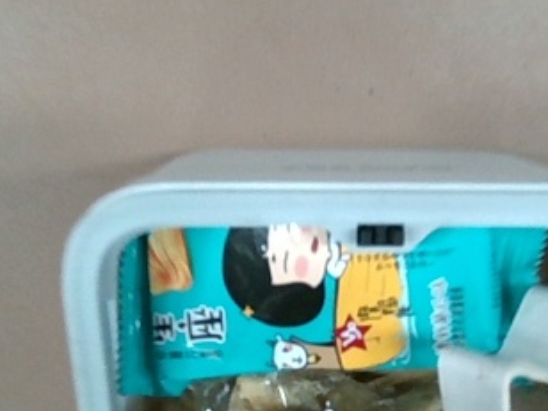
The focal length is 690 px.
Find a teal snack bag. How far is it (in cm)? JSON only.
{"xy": [265, 298], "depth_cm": 17.7}
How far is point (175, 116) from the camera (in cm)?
26.2
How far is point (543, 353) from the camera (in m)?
0.167
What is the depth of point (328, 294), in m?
0.174
